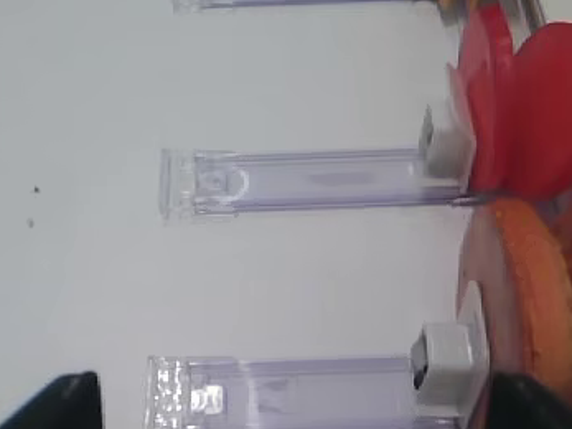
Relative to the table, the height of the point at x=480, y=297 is 0.060 m.
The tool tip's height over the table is 0.197 m.
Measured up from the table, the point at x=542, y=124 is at 0.056 m.
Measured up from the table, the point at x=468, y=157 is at 0.030 m.
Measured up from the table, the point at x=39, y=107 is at 0.000 m.
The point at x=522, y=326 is 0.092 m above the table.
